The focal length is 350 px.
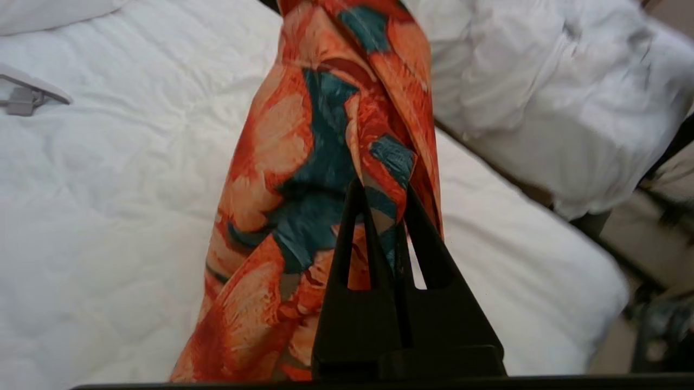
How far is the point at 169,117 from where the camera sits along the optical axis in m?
0.571

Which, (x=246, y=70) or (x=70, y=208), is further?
(x=246, y=70)

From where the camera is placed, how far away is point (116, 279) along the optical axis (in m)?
0.405

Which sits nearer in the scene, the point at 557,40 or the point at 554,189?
the point at 557,40

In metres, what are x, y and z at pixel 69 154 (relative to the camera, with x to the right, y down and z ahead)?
(-0.398, -0.067, 0.498)

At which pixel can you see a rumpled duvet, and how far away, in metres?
[541,81], 0.937 metres

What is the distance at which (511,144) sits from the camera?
3.553ft

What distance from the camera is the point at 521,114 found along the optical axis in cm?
99.3

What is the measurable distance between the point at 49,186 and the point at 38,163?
0.154ft

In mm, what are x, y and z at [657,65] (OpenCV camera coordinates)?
(839, -367, 948)

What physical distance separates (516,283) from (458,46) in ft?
2.634

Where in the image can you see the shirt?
[304,162]

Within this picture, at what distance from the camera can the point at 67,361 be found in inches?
13.54

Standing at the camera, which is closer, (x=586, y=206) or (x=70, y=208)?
(x=70, y=208)

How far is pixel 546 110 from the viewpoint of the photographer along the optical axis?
96.8cm

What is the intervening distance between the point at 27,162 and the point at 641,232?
189.6cm

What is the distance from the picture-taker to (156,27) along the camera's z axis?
72.9cm

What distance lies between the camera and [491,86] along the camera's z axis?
3.282 feet

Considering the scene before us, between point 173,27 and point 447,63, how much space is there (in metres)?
0.761
